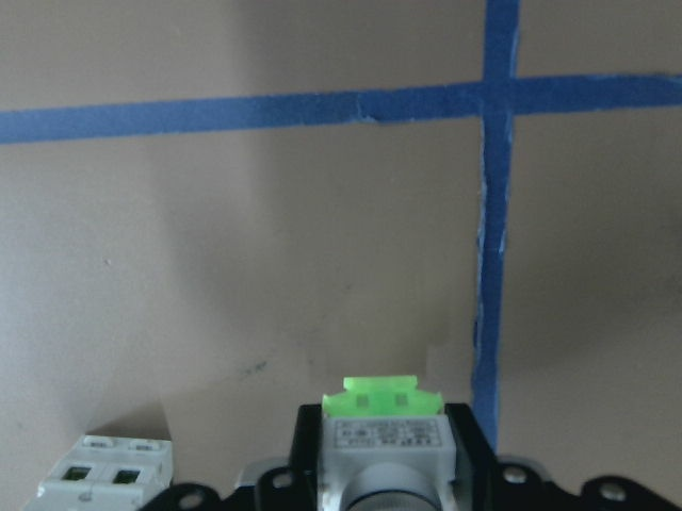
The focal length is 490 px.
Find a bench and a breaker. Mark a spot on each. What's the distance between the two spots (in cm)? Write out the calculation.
Bench: pixel (268, 267), depth ≈ 17.0 cm
Breaker: pixel (108, 468), depth ≈ 17.6 cm
Difference in the image plane ≈ 9.3 cm
Depth difference = 17.6 - 17.0 = 0.6 cm
Total distance = √(difference in the image plane² + depth difference²) = √(9.3² + 0.6²) = 9.3 cm
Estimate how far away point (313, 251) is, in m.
0.168
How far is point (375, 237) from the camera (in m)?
0.167
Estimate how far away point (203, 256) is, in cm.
16.9
